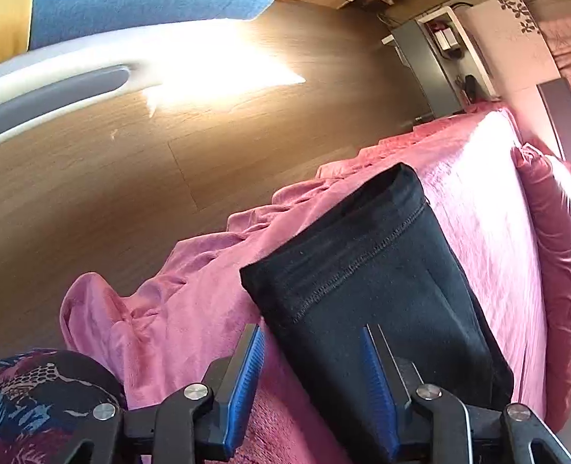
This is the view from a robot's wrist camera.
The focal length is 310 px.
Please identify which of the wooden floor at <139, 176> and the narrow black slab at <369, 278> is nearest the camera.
The narrow black slab, by the look of it.
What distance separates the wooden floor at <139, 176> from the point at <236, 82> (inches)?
It comes to 15.0 in.
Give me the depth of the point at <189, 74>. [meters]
0.681 m.
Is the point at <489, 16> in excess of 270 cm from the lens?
no
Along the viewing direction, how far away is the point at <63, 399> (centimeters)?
The point at <63, 399> sits about 10.8 cm away.
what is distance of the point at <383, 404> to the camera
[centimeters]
That's 7.4 cm.
